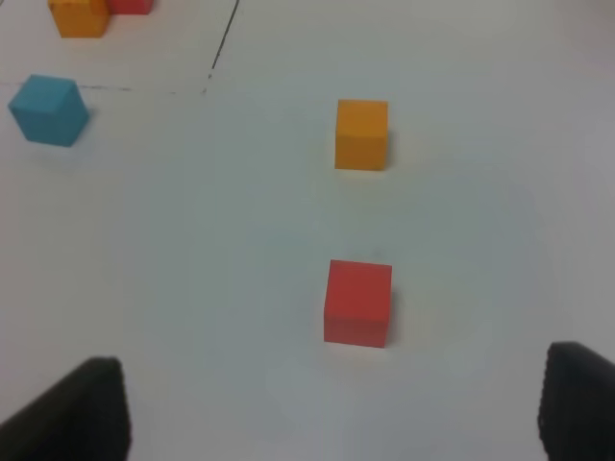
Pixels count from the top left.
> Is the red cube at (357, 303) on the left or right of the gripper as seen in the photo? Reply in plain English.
To line up with the red cube at (357, 303), the gripper must shift right.
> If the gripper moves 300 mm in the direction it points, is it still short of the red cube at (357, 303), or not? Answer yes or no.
No
